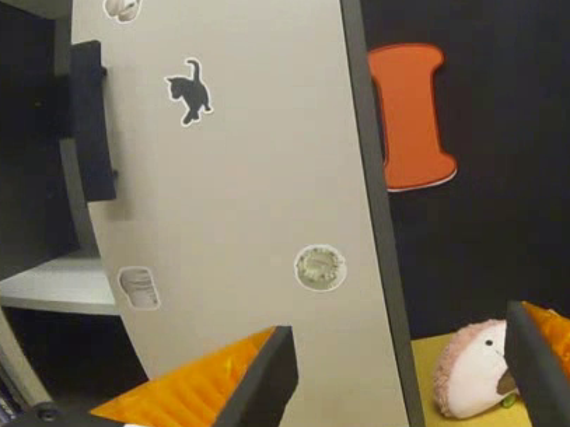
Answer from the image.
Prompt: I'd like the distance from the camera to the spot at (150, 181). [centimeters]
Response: about 35.9 cm

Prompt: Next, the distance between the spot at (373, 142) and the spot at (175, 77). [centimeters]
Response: about 17.2 cm

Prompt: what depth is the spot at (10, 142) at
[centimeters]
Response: about 58.2 cm

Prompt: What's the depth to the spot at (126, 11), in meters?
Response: about 0.332 m

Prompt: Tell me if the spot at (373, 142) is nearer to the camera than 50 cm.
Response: yes

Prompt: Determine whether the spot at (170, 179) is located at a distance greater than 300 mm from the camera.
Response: yes

